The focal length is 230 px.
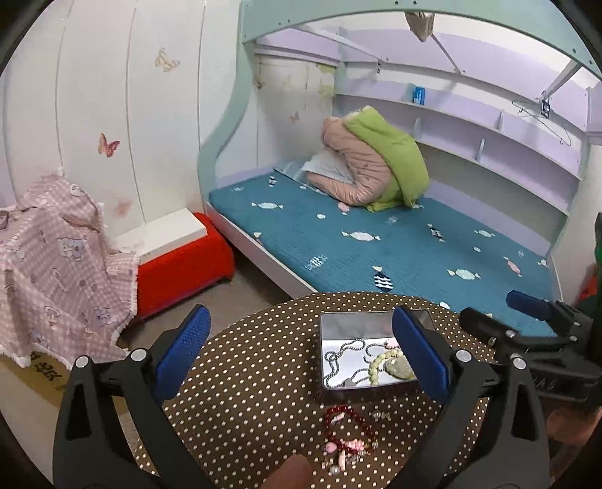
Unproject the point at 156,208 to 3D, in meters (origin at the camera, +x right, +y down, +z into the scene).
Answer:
(-0.818, -0.190, 1.110)

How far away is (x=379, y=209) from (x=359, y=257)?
1.490 ft

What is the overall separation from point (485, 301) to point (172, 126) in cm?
166.1

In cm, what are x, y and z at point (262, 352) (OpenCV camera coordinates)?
(-5.0, 14.4, 27.5)

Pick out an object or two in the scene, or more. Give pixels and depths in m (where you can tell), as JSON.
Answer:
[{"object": "red stool", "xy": [184, 264], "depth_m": 1.019}, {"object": "round brown polka-dot table", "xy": [248, 379], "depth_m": 0.241}, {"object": "teal mattress", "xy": [394, 240], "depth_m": 0.996}, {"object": "dark red bead bracelet", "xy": [346, 425]}, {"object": "silver metal tin", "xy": [326, 376]}]

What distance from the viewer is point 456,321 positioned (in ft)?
1.02

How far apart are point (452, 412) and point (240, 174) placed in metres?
1.52

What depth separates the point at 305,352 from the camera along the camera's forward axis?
27.9 centimetres

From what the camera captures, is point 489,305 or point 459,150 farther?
point 459,150

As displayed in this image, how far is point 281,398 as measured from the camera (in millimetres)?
224

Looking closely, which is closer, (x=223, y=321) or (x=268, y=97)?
(x=223, y=321)

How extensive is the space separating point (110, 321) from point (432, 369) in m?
1.05

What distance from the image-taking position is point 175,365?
0.07 metres

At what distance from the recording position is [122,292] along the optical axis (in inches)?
30.44

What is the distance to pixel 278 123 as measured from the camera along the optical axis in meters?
1.42

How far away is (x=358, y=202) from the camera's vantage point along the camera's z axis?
1.20 metres

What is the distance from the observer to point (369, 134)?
111.7 centimetres

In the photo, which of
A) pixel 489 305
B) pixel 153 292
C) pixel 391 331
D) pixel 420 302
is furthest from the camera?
pixel 153 292
